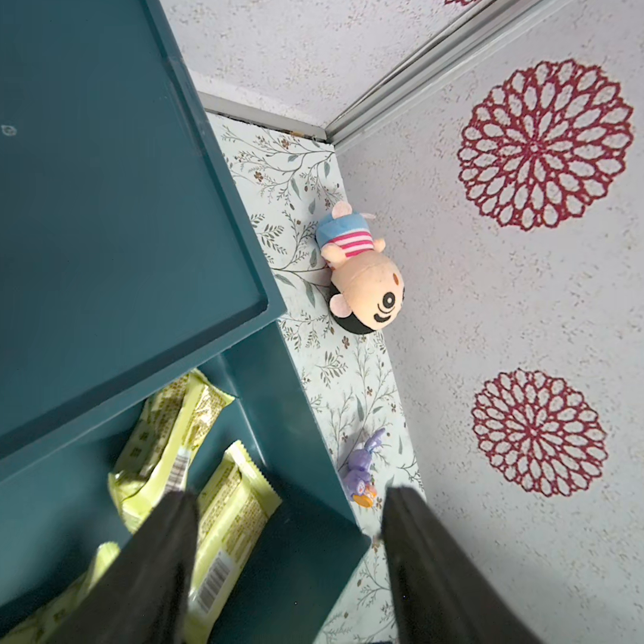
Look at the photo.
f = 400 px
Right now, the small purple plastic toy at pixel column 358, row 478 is 43.9 cm from the gripper tips.
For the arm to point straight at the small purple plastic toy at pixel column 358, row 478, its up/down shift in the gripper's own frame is 33.5 cm down.
